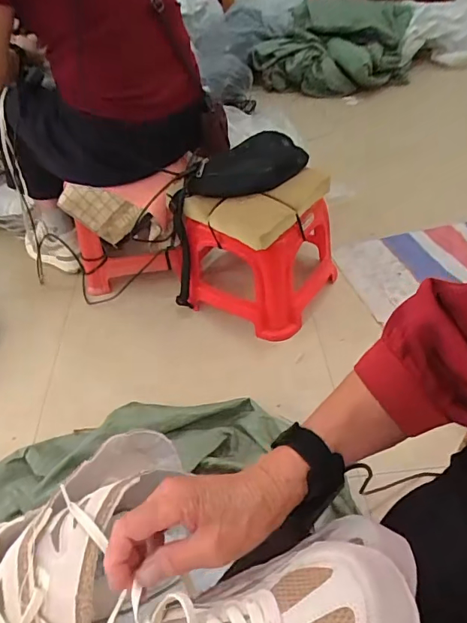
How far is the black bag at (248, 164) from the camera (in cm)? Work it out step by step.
Edges: (188, 196), (294, 143)
Physical size ≈ 23.9 cm
Size in the image = √((294 − 188)² + (196 − 143)²) = 119 px
Focal length ≈ 460 px
Distance = focal length × physical size ÷ size in the image = 460 × 23.9 ÷ 119 = 92.4 cm
